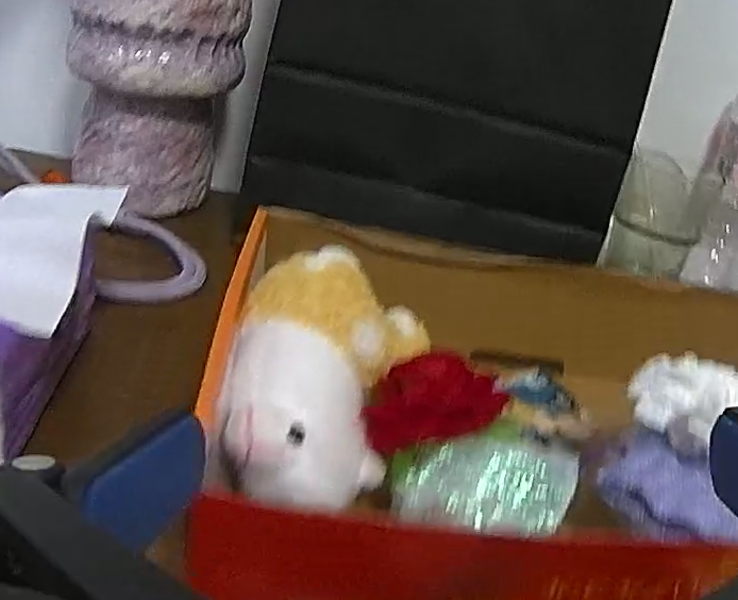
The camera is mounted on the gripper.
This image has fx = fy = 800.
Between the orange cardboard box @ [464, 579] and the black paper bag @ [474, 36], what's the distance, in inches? 14.3 inches
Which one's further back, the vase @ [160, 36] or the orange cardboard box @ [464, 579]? the vase
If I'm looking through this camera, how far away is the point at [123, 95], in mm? 524 millimetres
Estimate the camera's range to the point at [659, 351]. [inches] 18.6 inches
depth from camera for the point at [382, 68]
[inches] 19.9 inches
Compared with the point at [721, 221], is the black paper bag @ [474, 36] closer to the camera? yes
